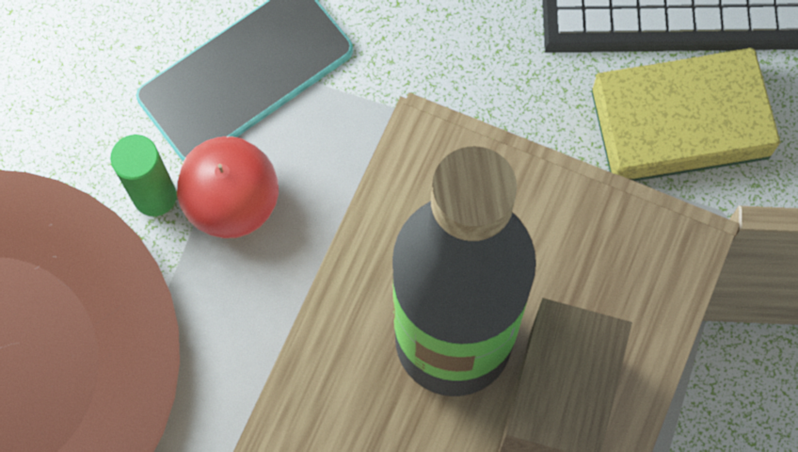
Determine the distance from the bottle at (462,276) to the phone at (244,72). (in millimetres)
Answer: 457 millimeters
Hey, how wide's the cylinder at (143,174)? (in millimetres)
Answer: 30 millimeters
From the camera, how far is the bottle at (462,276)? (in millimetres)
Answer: 540 millimeters
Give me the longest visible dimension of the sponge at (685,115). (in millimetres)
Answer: 114 millimeters
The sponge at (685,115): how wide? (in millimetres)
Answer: 75 millimeters
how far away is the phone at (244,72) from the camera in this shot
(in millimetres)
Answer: 959 millimeters
